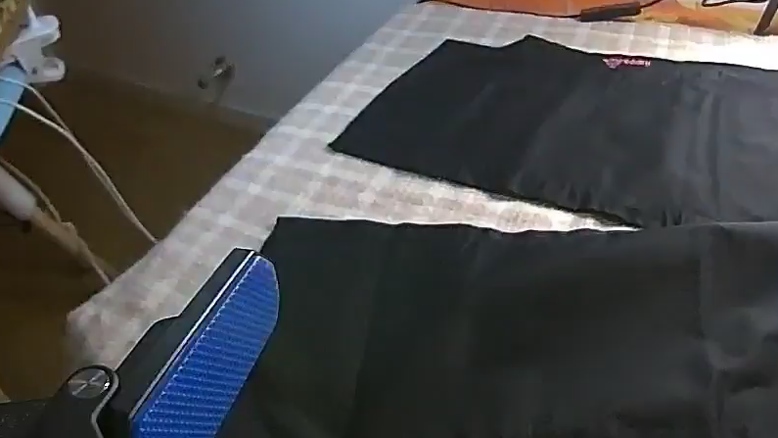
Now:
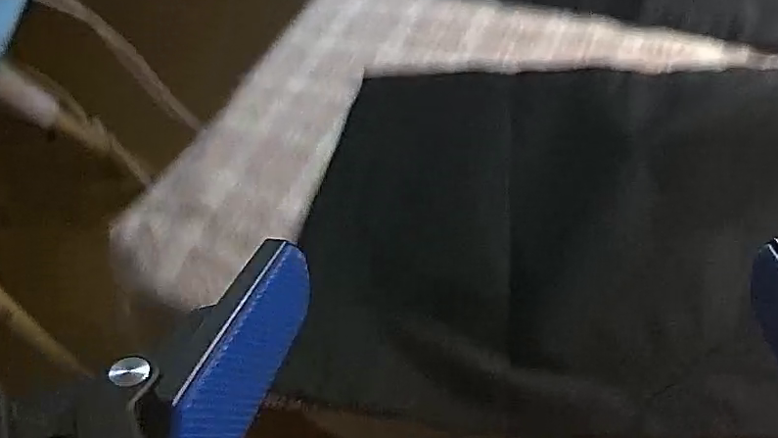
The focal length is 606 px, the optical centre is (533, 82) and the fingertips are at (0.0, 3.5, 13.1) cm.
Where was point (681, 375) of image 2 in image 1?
out of view
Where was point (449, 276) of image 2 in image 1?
[314, 381]
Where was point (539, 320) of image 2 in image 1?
[373, 420]
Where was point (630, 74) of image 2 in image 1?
[487, 232]
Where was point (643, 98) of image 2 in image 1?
[490, 253]
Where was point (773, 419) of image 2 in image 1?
out of view
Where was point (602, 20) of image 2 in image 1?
[475, 188]
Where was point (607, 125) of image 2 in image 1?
[456, 274]
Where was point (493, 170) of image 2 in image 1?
[362, 303]
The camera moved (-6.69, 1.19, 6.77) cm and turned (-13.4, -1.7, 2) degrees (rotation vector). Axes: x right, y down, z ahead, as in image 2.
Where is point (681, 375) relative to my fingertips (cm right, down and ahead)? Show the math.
In image 1: out of view, so can't triangulate
Depth by eye: about 19.8 cm
Right of the camera: about 5.4 cm
Down from the camera: about 10.7 cm
From the fingertips = (right, down, depth) - fingertips = (5.4, 10.7, 19.8) - (0.0, 3.5, 13.1) = (5.4, 7.2, 6.7) cm
Between the fingers? no
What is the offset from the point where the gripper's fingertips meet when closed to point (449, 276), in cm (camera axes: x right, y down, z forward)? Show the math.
In image 1: (314, 381)
Lens distortion: too large to triangulate
Depth by eye: about 23.9 cm
Right of the camera: about -3.5 cm
Down from the camera: about 8.0 cm
From the fingertips = (right, down, depth) - fingertips = (-3.5, 8.0, 23.9) - (0.0, 3.5, 13.1) = (-3.5, 4.5, 10.8) cm
Between the fingers? no
